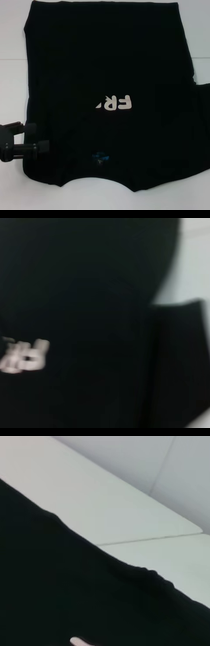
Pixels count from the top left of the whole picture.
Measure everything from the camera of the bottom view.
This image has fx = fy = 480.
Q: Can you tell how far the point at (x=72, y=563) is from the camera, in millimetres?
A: 592 millimetres from the camera.
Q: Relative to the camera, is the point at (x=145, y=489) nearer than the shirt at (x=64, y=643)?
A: no
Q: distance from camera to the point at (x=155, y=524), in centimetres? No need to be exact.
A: Its depth is about 89 centimetres.
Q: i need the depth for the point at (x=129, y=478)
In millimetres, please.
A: Roughly 1100 millimetres from the viewpoint.
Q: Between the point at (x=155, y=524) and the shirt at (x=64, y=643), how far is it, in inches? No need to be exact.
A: About 19 inches apart.
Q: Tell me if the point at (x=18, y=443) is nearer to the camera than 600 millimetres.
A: no
